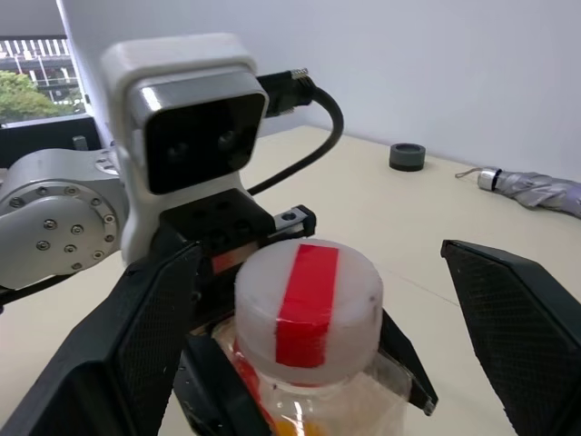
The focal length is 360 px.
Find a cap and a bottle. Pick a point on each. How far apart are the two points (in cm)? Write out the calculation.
Cap: pixel (310, 294), depth ≈ 9.0 cm
Bottle: pixel (300, 341), depth ≈ 8.4 cm
Gap across the image ≈ 1.0 cm
Depth gap = 9.0 − 8.4 = 0.6 cm
Total distance = √(gap across the image² + depth gap²) = √(1.0² + 0.6²) = 1.2 cm
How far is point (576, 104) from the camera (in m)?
0.498
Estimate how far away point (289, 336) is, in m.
0.084
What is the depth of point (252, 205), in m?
0.148
